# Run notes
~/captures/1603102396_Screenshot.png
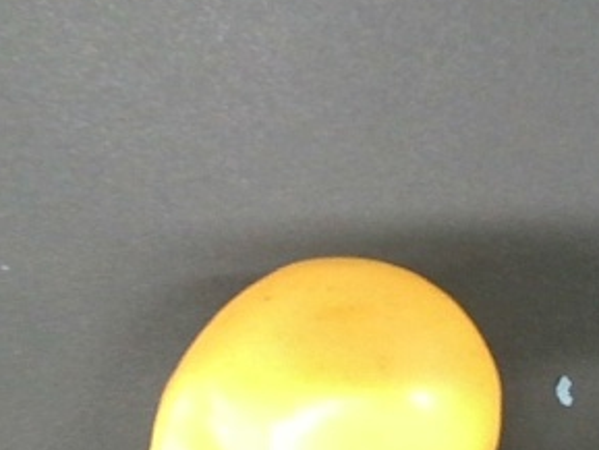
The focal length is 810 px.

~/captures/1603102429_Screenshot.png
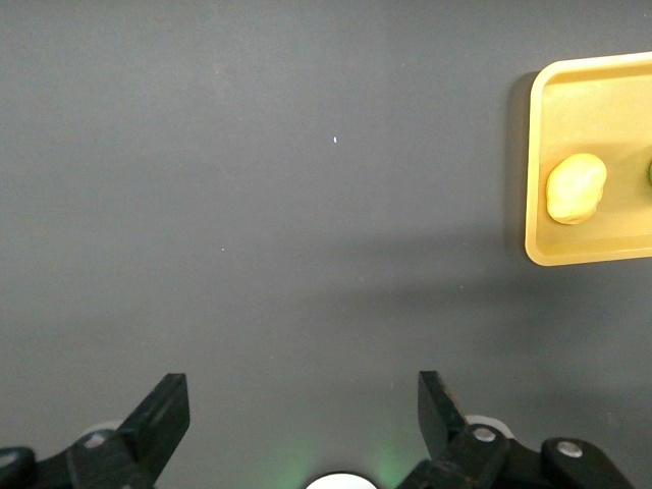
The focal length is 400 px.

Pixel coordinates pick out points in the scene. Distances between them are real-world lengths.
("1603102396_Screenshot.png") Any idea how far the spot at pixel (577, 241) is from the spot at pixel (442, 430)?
~6.2 cm
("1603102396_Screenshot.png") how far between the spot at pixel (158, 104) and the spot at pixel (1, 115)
~3.3 cm
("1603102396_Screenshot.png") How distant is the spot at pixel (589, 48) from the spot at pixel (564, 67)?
~0.6 cm
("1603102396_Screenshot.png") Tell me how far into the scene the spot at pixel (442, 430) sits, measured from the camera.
~13.1 cm
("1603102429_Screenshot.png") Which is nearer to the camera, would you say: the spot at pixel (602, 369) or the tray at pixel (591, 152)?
the tray at pixel (591, 152)
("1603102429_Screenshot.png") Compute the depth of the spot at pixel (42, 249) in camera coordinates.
~55.9 cm
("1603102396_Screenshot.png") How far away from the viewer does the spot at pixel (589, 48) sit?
~16.6 cm
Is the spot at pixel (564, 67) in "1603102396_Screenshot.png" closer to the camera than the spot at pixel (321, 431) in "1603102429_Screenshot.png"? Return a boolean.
true
